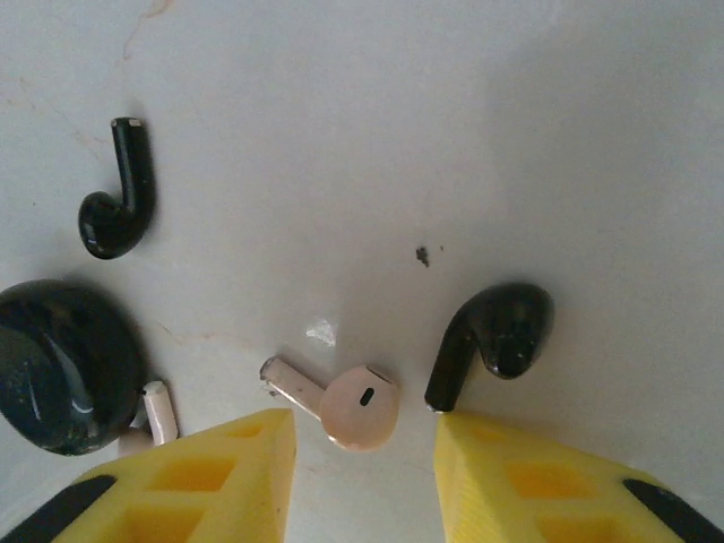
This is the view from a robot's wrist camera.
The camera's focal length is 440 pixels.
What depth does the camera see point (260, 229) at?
9.4 centimetres
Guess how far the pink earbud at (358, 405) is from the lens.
8.9 centimetres
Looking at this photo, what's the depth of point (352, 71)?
7.6 centimetres
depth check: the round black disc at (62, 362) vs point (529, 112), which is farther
the round black disc at (62, 362)
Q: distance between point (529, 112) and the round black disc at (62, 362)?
11.6 centimetres
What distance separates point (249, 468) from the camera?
6.6 centimetres
